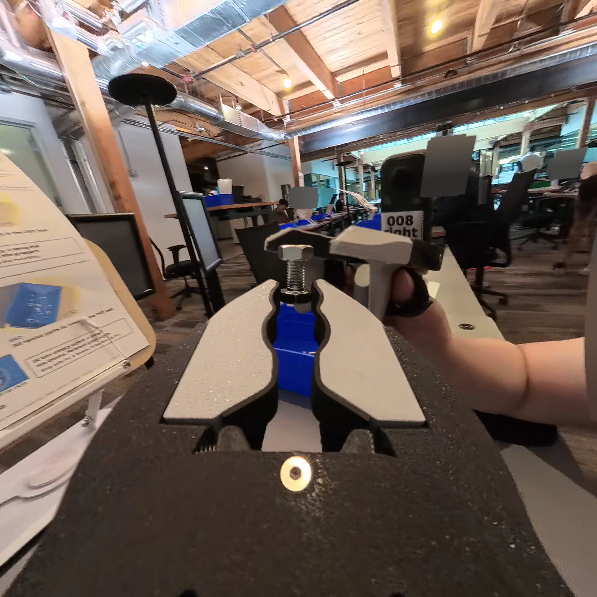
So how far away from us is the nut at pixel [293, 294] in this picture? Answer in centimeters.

12.9

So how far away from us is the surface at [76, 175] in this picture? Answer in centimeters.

372.4

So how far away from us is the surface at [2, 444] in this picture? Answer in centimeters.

26.6

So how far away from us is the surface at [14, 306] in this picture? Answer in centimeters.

31.6

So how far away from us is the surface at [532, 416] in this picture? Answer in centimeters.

31.6

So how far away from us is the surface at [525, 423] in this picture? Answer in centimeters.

32.7

